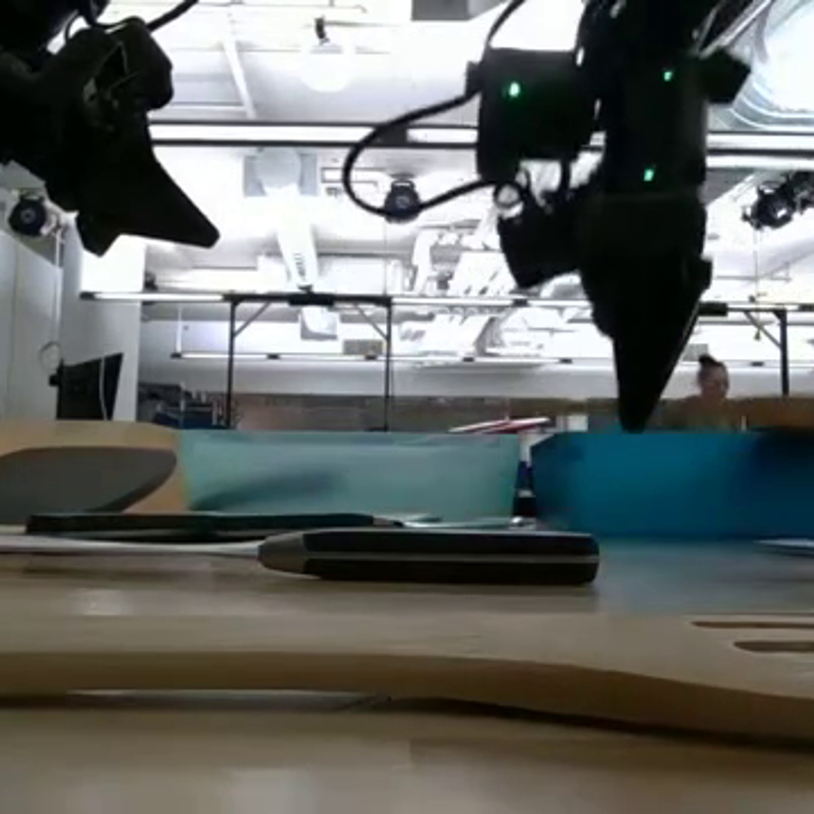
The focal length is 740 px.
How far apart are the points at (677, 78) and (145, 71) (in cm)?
31.1
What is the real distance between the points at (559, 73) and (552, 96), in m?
0.015
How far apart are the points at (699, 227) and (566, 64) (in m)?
0.160
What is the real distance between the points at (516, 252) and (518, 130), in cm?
7.1
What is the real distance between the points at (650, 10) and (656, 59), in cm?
2.6
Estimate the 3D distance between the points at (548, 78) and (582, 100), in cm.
2.4
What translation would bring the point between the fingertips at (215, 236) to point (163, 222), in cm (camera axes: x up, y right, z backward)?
0.4, -2.8, 1.7
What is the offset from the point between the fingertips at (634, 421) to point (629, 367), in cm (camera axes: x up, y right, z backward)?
3.0, -0.7, 1.3
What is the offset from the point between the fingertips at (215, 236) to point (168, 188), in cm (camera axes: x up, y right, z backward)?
2.5, -2.5, 1.5
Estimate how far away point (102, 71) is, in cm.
36.4
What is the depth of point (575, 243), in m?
0.354
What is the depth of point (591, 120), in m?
0.430
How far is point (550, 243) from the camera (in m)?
0.428
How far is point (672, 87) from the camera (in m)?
0.411
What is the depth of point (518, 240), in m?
0.420
